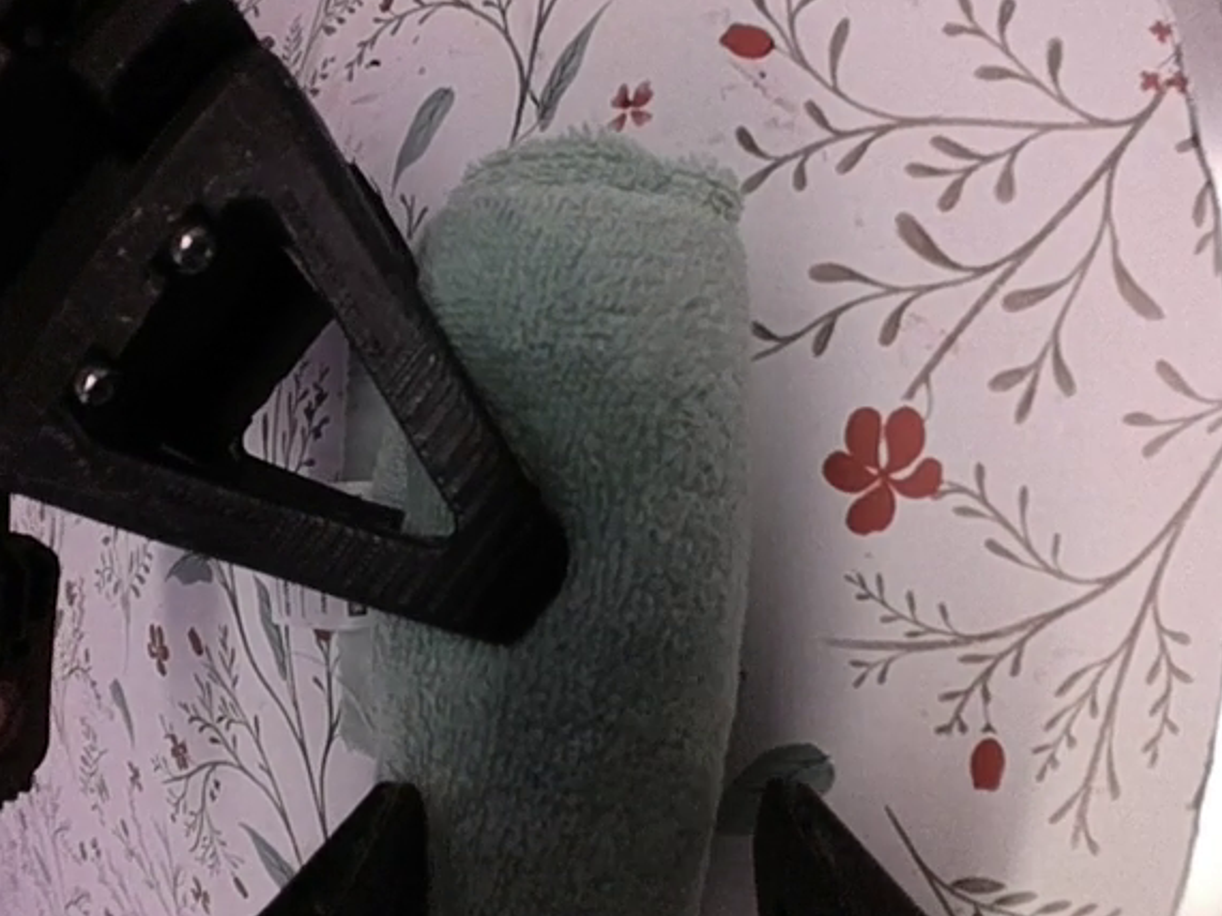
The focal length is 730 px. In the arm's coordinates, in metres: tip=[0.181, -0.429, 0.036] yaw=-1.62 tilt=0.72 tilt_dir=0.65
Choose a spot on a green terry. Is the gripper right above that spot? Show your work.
Green terry: pixel (583, 264)
Going straight down, the gripper lands at: (591, 817)
Gap right in the picture: about 0.005 m
Gap up in the picture: about 0.074 m
Picture right, in the arm's axes = (cos(yaw), sin(yaw)) = (cos(-1.62), sin(-1.62)) = (-0.049, -0.999)
Picture up, in the arm's axes = (-sin(yaw), cos(yaw)) = (0.999, -0.049)
Move = gap right * picture right + gap up * picture up = 0.005 * (-0.049, -0.999) + 0.074 * (0.999, -0.049) = (0.074, -0.009) m
Target = tip + move = (0.181, -0.429) + (0.074, -0.009) = (0.255, -0.438) m
Length of the move = sqrt(0.074^2 + (-0.009)^2) = 0.075 m
Lined up (within 0.02 m)? 0.075 >= 0.02, so no
